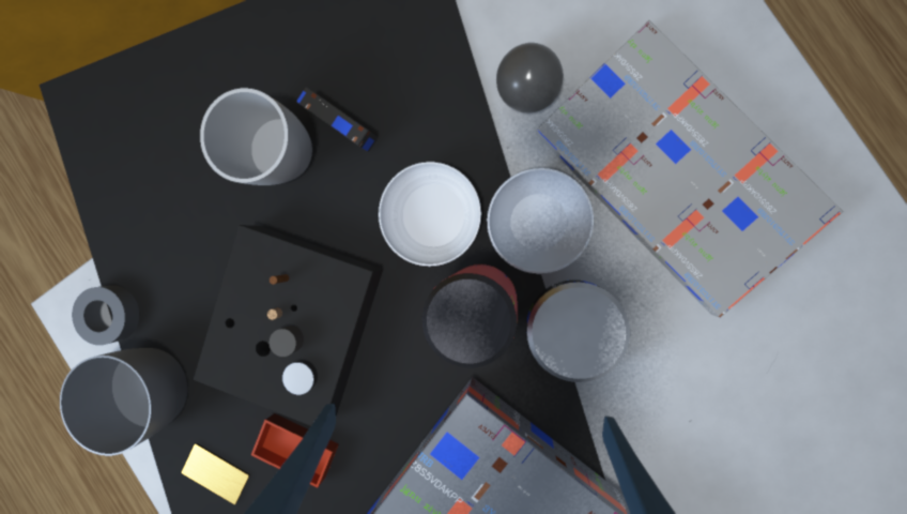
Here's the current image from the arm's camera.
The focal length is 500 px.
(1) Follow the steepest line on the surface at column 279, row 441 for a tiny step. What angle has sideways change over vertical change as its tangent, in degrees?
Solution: Approximately 90°
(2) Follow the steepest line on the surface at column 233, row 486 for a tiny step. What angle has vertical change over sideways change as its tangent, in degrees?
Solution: Approximately 0°
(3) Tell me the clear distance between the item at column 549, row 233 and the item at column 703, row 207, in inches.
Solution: Approximately 0.4 inches
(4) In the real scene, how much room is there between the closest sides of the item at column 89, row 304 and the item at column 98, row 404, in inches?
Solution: Approximately 0.5 inches
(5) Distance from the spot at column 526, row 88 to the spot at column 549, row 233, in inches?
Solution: Approximately 5.0 inches
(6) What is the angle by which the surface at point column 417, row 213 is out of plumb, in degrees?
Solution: Approximately 90°
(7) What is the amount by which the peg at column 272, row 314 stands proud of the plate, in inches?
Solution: Approximately 0.4 inches
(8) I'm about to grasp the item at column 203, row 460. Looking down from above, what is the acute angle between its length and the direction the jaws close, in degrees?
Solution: Approximately 25°
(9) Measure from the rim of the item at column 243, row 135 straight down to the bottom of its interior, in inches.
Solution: Approximately 2.5 inches
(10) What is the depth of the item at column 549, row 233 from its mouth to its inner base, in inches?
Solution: Approximately 1.0 inches
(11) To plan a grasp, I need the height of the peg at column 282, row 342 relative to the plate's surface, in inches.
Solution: Approximately 0.7 inches
